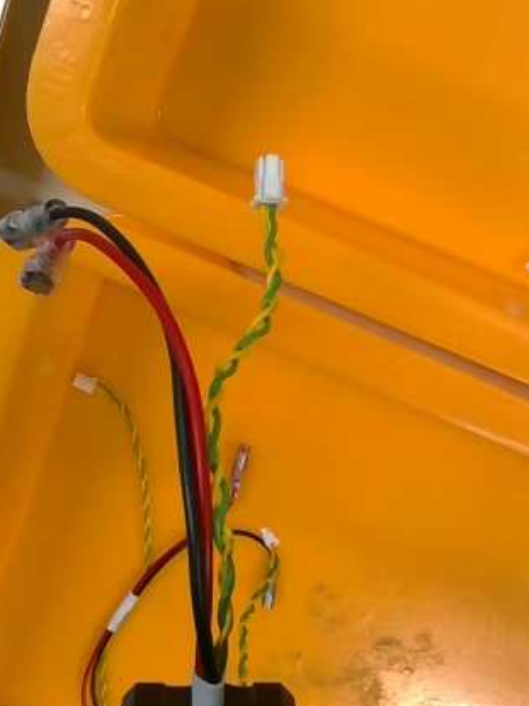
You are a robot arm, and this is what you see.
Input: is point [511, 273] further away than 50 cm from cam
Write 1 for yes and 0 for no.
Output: 0
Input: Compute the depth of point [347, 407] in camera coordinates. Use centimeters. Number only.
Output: 25.3
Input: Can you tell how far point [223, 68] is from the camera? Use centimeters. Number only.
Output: 22.3
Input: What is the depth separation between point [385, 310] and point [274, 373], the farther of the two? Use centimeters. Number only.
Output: 7.3
